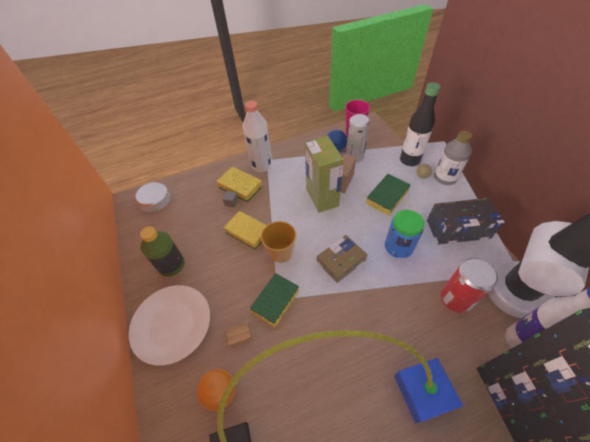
Operator: Roughly how far is the bottle near (453,159) from the cup near (279,240) in the actual scene?
Robot: 18.9 inches
Operator: For the bottle near (453,159) and the jar near (404,233), which is farther from the camera?
Robot: The bottle
Operator: How far does the box near (323,173) lie from the point of view of this shot?
Robot: 28.9 inches
Operator: Pick the farther one: point (464,190) or point (529,387).
Robot: Point (464,190)
Operator: i need the depth for the cup near (279,240)
Robot: 30.9 inches
